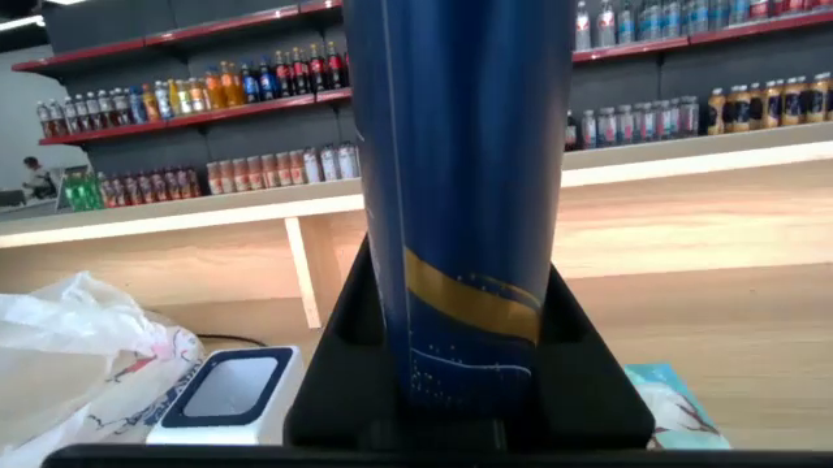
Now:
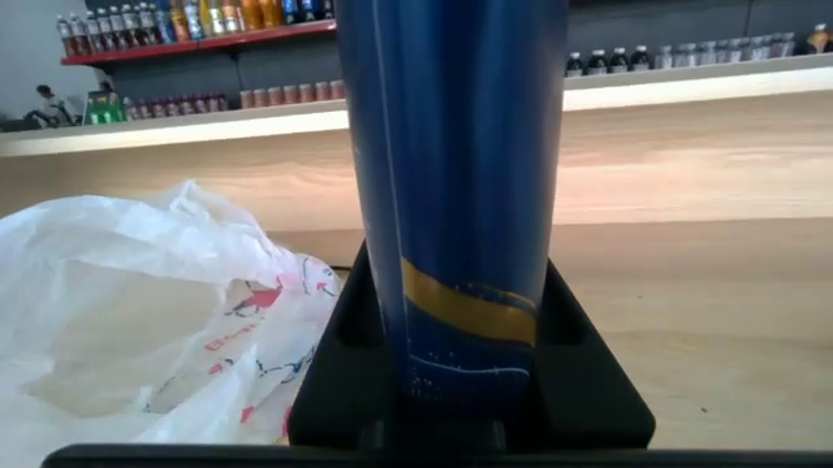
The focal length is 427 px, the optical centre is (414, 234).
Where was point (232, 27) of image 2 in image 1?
[198, 107]
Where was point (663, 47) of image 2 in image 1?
[586, 111]
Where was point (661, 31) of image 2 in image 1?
[582, 96]
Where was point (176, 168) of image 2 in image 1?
[97, 254]
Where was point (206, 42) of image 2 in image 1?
[174, 120]
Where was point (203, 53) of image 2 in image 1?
[174, 130]
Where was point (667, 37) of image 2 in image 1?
[588, 102]
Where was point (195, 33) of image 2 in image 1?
[165, 113]
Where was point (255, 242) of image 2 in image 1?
[133, 320]
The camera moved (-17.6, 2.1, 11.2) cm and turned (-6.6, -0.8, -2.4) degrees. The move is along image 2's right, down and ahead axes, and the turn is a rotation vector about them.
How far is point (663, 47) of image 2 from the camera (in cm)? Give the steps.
Same point in image 1: (586, 111)
Lens distortion: small
Corrected for the turn = (586, 111) rotated by (6.6, 0.8, 2.4) degrees = (606, 63)
Parallax in x = 606 - 663 = -57 px
Pixels from centre = 606 - 414 = 192 px
Depth = (focal length * move right - pixels from centre * move ahead) / parallax = (427 * (-17.6) - 192 * 11.2) / (-57) = (-7515.2 - 2150.4) / (-57) = -9665.6 / (-57) = 169.6 cm
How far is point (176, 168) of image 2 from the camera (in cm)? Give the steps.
Same point in image 1: (97, 254)
Lens distortion: small
Corrected for the turn = (97, 254) rotated by (6.6, 0.8, 2.4) degrees = (106, 192)
Parallax in x = 106 - 176 = -70 px
Pixels from centre = 106 - 414 = -308 px
Depth = (focal length * move right - pixels from centre * move ahead) / parallax = (427 * (-17.6) - (-308) * 11.2) / (-70) = (-7515.2 - (-3449.6)) / (-70) = -4065.6 / (-70) = 58.1 cm
